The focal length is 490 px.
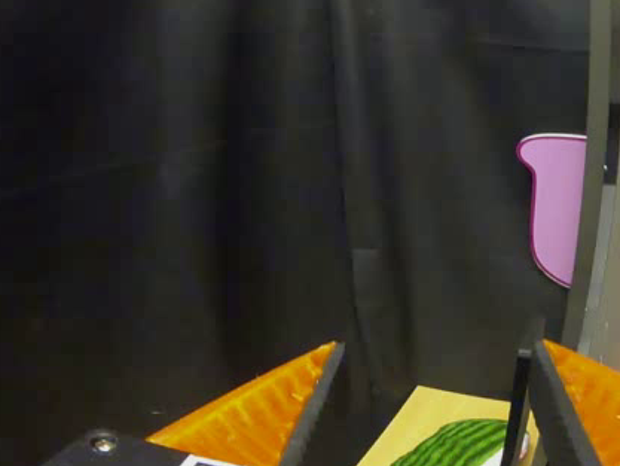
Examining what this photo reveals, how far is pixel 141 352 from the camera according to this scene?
17.46 inches

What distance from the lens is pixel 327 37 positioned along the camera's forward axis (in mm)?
657

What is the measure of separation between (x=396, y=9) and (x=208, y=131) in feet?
1.159

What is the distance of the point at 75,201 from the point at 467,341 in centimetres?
67.0

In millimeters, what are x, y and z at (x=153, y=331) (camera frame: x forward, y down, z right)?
(454, 114, -159)

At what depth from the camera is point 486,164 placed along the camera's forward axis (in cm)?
63.7

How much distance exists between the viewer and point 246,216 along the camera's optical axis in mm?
558

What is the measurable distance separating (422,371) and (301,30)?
708mm

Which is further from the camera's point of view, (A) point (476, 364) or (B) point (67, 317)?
(A) point (476, 364)

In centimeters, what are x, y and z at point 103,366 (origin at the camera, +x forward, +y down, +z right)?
(40.6, 14.7, -20.0)

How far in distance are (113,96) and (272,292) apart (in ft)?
1.118

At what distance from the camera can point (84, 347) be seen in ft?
1.274

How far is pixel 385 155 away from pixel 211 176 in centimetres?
31.1

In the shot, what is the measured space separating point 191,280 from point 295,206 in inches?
8.08

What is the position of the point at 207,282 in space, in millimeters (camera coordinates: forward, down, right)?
(512, 63, -113)

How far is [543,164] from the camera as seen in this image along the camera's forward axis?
582 millimetres

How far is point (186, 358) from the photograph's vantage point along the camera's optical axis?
49.3cm

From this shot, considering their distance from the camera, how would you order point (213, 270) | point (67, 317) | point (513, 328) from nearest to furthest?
point (67, 317) → point (213, 270) → point (513, 328)

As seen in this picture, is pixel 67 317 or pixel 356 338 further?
pixel 356 338

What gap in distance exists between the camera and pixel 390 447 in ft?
2.362

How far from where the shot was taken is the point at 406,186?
2.344ft

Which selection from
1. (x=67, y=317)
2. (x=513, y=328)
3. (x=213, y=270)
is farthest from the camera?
(x=513, y=328)
